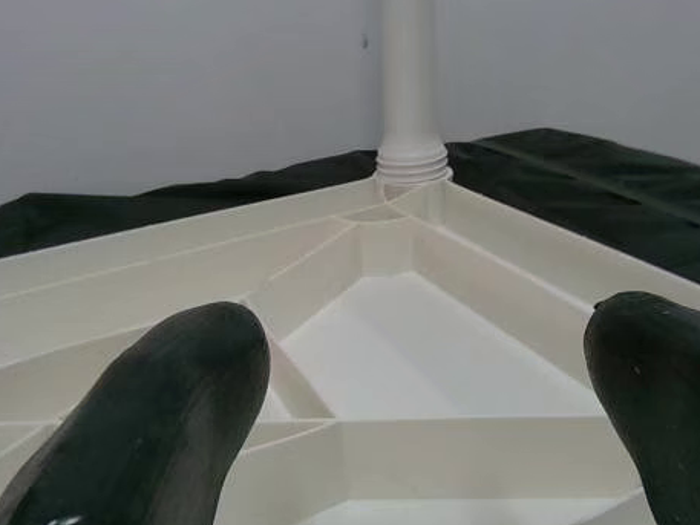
What distance is pixel 636,395 from the camera at? Roughly is fine. Answer: 0.09 m
Estimate depth: pixel 657,351. Roughly is fine. Answer: 0.08 m
I need to know: is pixel 694,397 over 0.03 m from the camera? Write 1 for yes and 0 for no. Answer: 1
Need the closer of pixel 676,311 and pixel 418,314 to the camera. Answer: pixel 676,311
the depth at pixel 296,208? Roughly is fine. Answer: 0.39 m
Give the 3D distance separating pixel 418,314 and pixel 469,270. Roughly is fine. Answer: 0.03 m
What depth would a depth sensor at the camera report for pixel 469,270? Roughly is fine. Answer: 0.31 m
What's the 3D distance pixel 694,397 to pixel 296,208? Roughly is fine. Answer: 0.33 m
